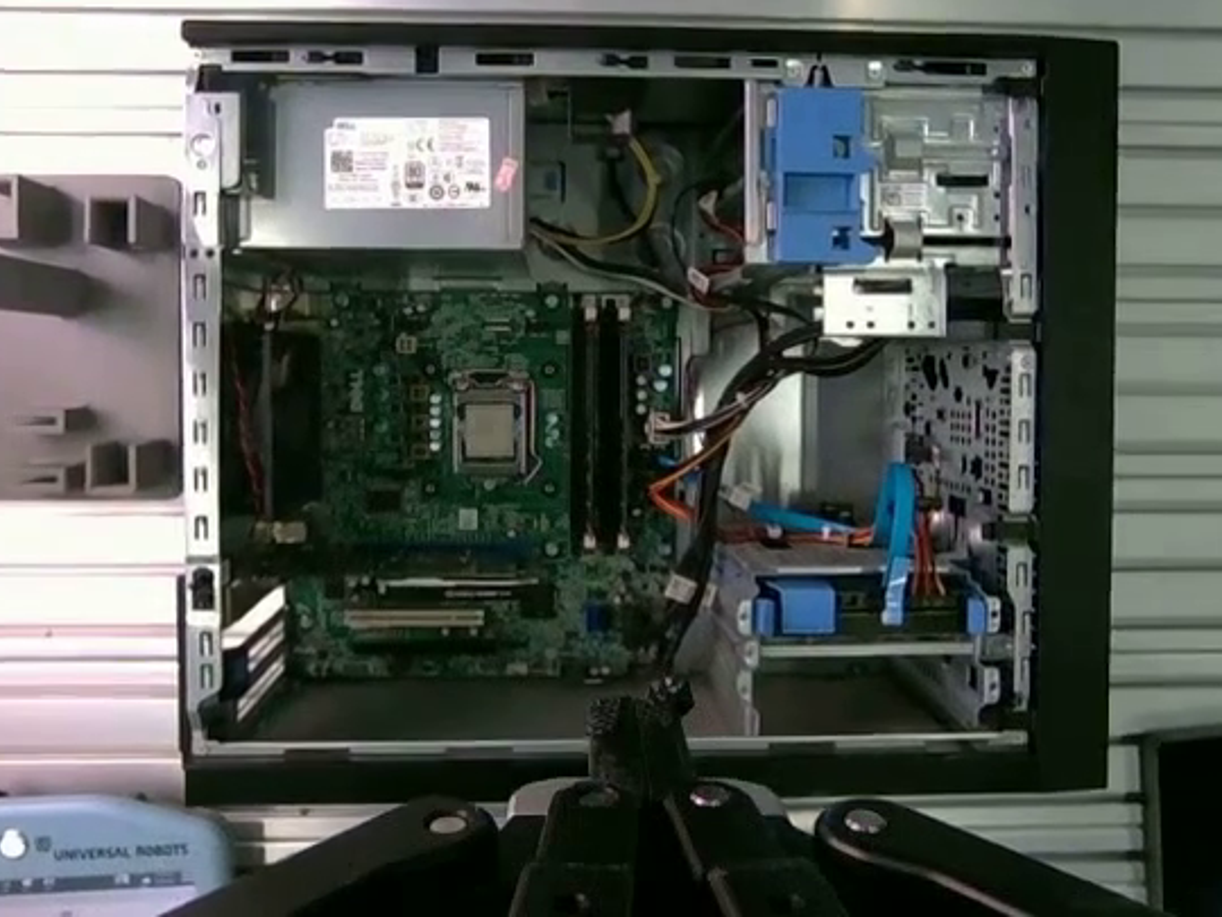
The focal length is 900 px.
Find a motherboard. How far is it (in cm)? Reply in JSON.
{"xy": [501, 544], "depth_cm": 56.8}
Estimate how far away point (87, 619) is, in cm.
57.5
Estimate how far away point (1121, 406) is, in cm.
58.5
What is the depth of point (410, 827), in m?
0.10
